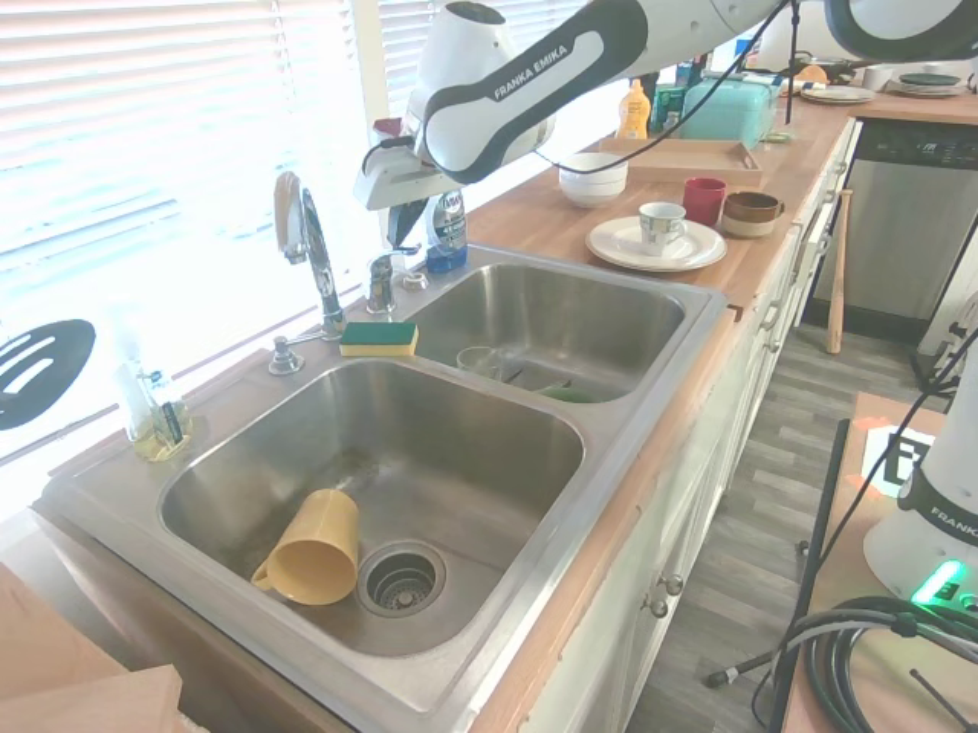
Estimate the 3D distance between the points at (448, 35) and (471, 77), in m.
0.048
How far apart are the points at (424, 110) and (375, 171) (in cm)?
9.3
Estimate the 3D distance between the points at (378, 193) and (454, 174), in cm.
15.9
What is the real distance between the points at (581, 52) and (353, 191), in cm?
35.1
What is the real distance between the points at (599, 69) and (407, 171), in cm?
31.4
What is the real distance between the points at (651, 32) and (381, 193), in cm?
37.9
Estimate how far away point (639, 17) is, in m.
0.521
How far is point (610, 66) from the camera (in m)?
0.542
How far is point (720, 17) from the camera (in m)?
0.522
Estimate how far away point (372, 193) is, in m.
0.763
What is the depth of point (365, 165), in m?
0.740
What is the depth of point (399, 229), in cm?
87.8
